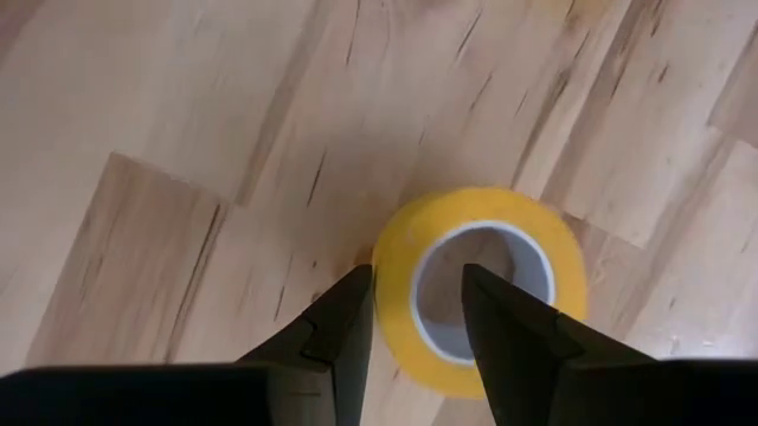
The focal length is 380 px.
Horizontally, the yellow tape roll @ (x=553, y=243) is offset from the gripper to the right.
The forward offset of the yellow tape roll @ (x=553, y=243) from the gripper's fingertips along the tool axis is 0.5 centimetres.
